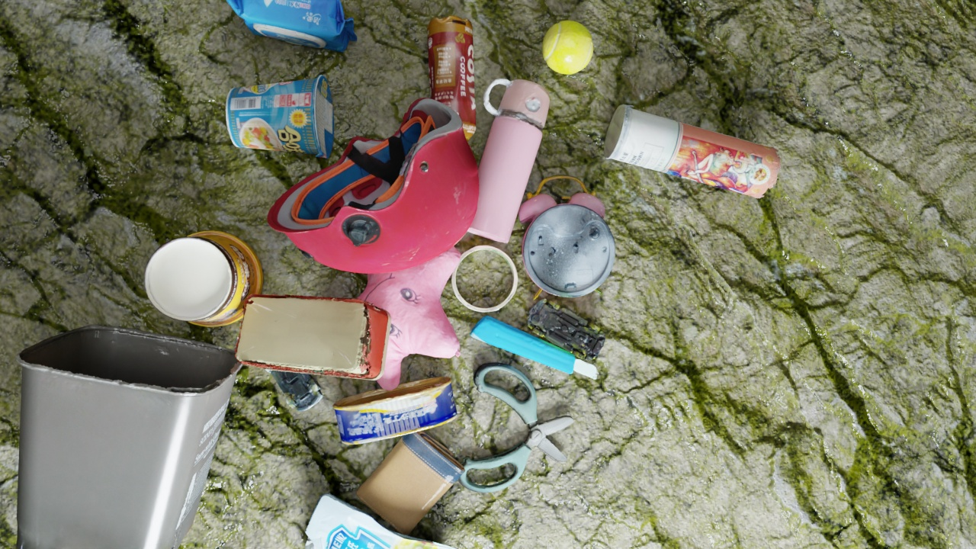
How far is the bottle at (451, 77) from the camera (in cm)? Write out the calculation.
Edges: (461, 18), (467, 140)
Real size across the line of sight ~ 15.3 cm
Size in pixels = sqrt((467 - 461)**2 + (140 - 18)**2) = 122 px
Focal length ~ 700 px
Distance from the camera = focal length * real size / size in pixels = 700 * 15.3 / 122 = 87.8 cm
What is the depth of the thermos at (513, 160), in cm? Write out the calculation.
Edges: (520, 79), (500, 243)
Real size across the line of sight ~ 20.7 cm
Size in pixels = sqrt((520 - 500)**2 + (243 - 79)**2) = 165 px
Distance from the camera = focal length * real size / size in pixels = 700 * 20.7 / 165 = 87.8 cm
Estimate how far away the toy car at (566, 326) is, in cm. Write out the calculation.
Edges: (529, 310), (602, 347)
Real size across the line of sight ~ 10.6 cm
Size in pixels = sqrt((602 - 529)**2 + (347 - 310)**2) = 82 px
Distance from the camera = focal length * real size / size in pixels = 700 * 10.6 / 82 = 90.5 cm
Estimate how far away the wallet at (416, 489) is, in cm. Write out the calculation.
Edges: (442, 444), (380, 516)
Real size across the line of sight ~ 12.0 cm
Size in pixels = sqrt((442 - 380)**2 + (516 - 444)**2) = 95 px
Distance from the camera = focal length * real size / size in pixels = 700 * 12.0 / 95 = 88.4 cm
